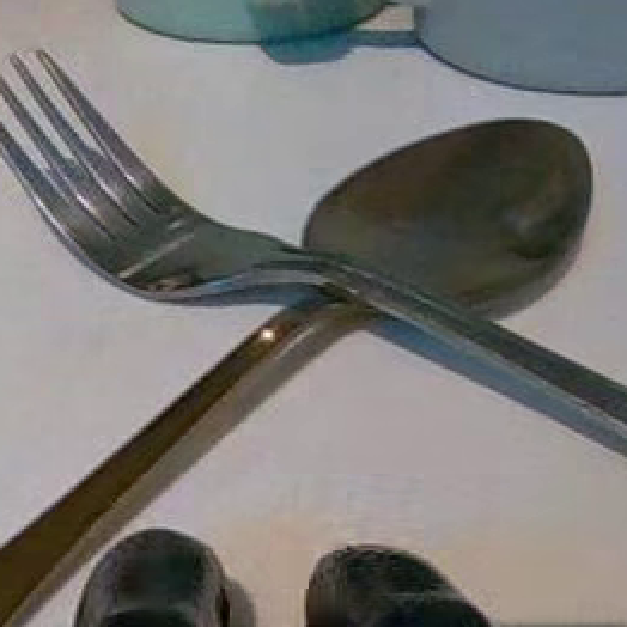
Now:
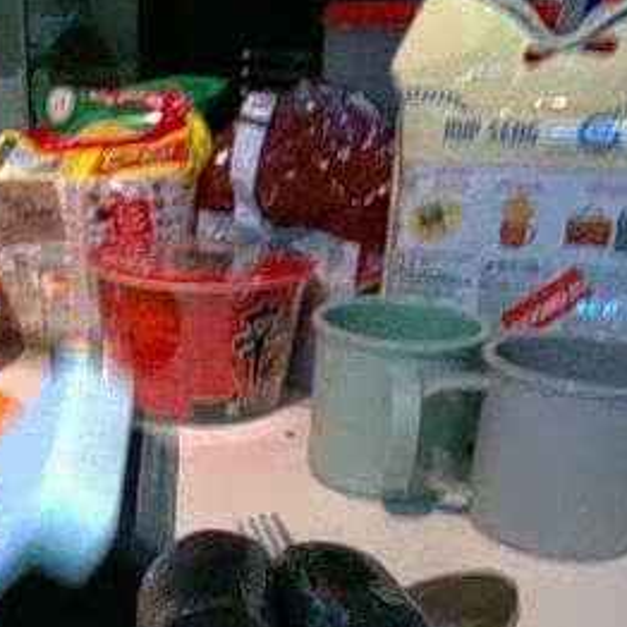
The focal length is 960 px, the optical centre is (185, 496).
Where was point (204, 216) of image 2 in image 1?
out of view
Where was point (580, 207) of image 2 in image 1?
out of view
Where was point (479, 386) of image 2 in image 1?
out of view
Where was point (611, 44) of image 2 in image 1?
out of view
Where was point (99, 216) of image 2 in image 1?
out of view
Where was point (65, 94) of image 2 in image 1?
out of view
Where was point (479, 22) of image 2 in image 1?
out of view
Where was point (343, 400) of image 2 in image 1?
out of view
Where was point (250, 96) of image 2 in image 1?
out of view
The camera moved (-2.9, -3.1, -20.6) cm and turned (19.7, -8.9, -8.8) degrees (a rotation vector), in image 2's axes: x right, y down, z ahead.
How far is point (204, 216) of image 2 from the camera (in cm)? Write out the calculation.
Match in image 1: out of view, so can't triangulate
Depth ≈ 60.5 cm
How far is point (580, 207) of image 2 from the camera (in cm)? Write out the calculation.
Match in image 1: out of view, so can't triangulate
Depth ≈ 43.6 cm
